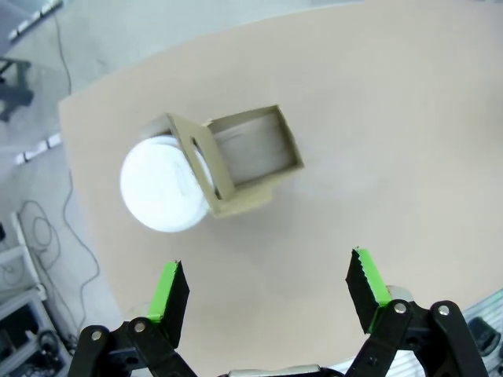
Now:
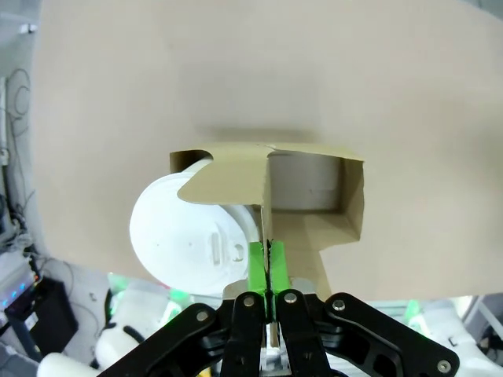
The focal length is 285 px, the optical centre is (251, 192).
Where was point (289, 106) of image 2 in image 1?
[384, 152]
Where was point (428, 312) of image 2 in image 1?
out of view
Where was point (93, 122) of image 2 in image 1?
[185, 236]
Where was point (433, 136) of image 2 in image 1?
[492, 128]
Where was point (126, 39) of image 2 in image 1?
hidden
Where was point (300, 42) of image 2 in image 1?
[370, 88]
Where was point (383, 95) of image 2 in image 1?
[448, 111]
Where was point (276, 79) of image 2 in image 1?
[364, 131]
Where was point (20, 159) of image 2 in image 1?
[58, 290]
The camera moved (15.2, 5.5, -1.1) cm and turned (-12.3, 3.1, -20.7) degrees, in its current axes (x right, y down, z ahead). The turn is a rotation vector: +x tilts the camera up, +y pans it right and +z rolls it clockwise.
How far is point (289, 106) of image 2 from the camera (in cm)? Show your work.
Same point in image 1: (384, 152)
Lens distortion: too large to triangulate
Depth ≈ 41.4 cm
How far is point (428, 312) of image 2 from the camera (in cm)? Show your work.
Same point in image 1: out of view, so can't triangulate
Depth ≈ 61.4 cm
